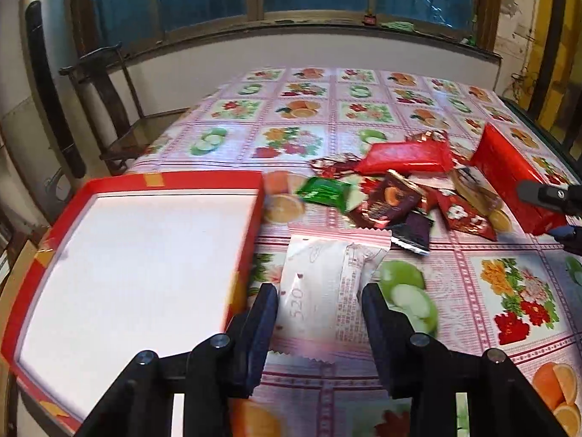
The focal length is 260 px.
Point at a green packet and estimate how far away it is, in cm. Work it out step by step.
Location: (329, 192)
Edge pixels: (302, 185), (346, 198)
Size in pixels = √((346 - 302)² + (198 - 185)²) = 46 px
Actual size ≈ 4.7 cm
Depth = focal length × actual size / size in pixels = 260 × 4.7 / 46 = 26.6 cm
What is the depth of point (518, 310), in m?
0.175
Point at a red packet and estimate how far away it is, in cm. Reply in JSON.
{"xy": [497, 159], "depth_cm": 18.2}
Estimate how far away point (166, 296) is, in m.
0.179
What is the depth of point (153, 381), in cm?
5.5
